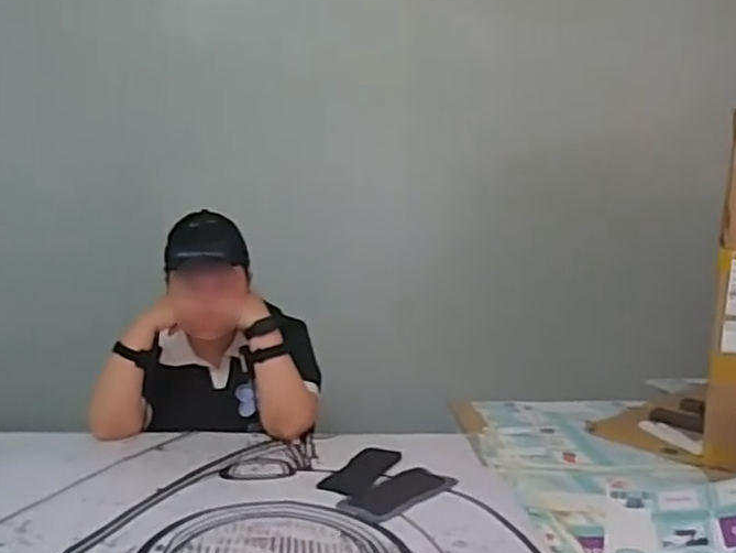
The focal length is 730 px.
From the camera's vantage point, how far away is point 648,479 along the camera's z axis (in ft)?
4.388

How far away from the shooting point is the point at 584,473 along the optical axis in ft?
4.520

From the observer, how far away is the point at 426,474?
1.348 metres

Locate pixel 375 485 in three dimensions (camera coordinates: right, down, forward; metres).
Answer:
(0.012, 0.368, 1.285)

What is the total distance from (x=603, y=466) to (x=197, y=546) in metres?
0.787

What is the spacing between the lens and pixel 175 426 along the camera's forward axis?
162.9cm

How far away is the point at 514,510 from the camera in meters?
1.209

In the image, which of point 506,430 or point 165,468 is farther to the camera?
point 506,430

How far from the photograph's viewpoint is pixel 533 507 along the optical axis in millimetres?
1223

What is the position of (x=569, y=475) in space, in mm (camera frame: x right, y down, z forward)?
(364, 362, 1348)

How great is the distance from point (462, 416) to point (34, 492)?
0.927 metres

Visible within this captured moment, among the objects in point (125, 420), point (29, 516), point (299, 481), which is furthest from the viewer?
point (125, 420)

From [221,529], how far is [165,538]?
85mm

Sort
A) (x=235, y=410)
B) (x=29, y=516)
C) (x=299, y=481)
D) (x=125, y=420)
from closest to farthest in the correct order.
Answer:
1. (x=29, y=516)
2. (x=299, y=481)
3. (x=125, y=420)
4. (x=235, y=410)

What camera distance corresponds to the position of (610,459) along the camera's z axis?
144.7cm

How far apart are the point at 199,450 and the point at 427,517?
49.2 cm

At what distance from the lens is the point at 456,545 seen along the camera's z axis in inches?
42.66

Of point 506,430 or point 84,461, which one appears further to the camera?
point 506,430

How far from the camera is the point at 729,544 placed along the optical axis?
3.482ft

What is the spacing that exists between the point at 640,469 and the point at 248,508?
73.2 centimetres

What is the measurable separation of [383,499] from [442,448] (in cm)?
26.9

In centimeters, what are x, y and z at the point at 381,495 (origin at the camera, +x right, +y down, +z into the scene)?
(2.1, 37.4, 124.6)

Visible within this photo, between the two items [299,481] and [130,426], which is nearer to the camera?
[299,481]
